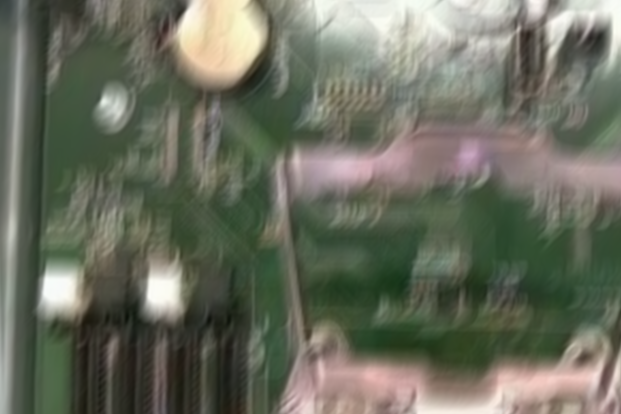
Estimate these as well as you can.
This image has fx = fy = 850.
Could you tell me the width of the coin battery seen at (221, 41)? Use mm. Looks like 24 mm.
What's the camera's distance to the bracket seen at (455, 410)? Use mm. Close to 173 mm.
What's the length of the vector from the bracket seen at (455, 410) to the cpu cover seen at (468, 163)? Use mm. 50 mm
